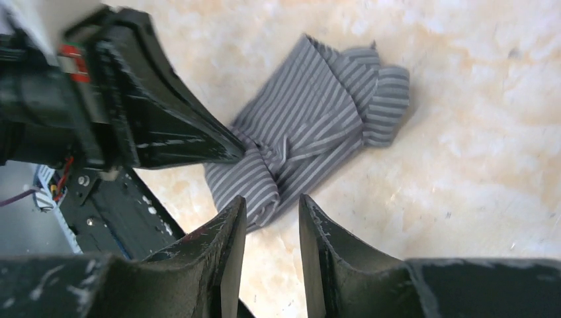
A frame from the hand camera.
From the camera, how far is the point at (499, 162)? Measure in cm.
That's 17.6 centimeters.
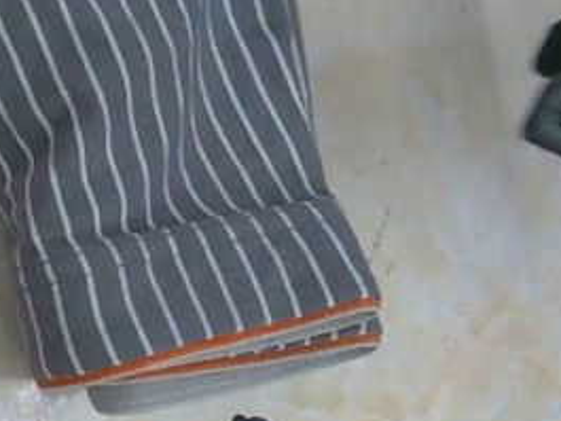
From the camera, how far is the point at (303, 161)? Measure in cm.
That's 21.1 centimeters.
